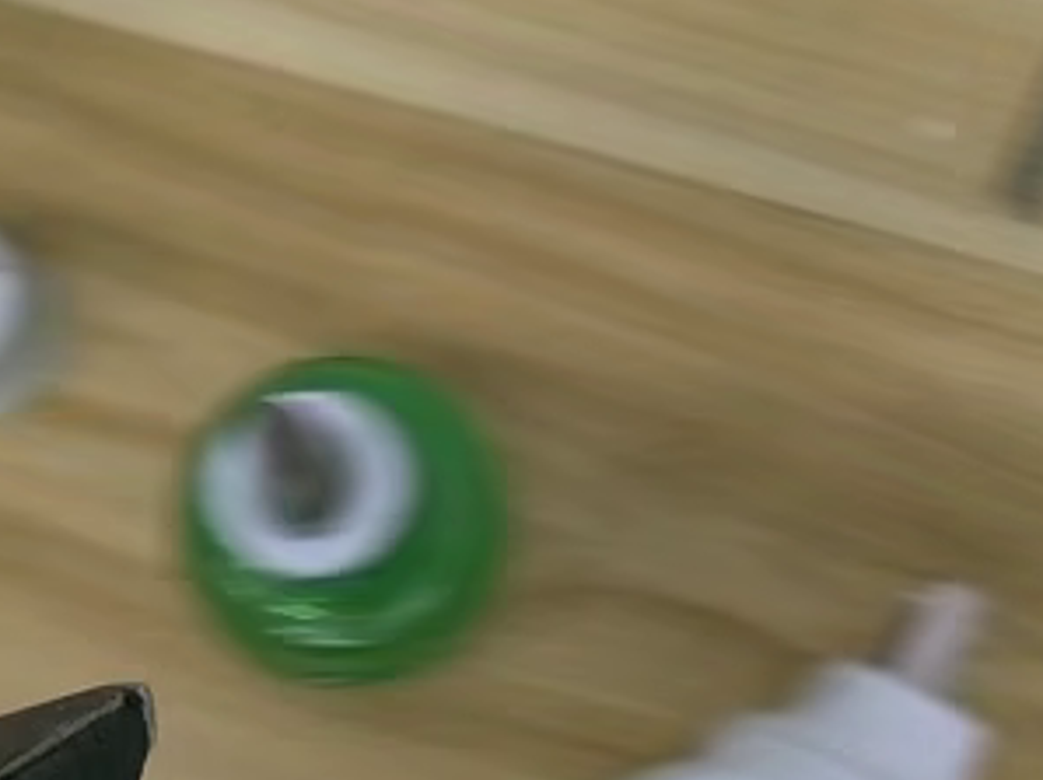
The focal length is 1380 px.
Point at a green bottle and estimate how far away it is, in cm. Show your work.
Location: (341, 484)
Edge pixels: (344, 358), (344, 683)
Size in pixels = 683 - 358 = 325 px
Actual size ~ 4.4 cm
Distance from the camera = focal length * actual size / size in pixels = 1380 * 4.4 / 325 = 18.7 cm
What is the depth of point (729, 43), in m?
0.208
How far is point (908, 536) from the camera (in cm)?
19.8
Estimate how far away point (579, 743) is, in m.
0.193
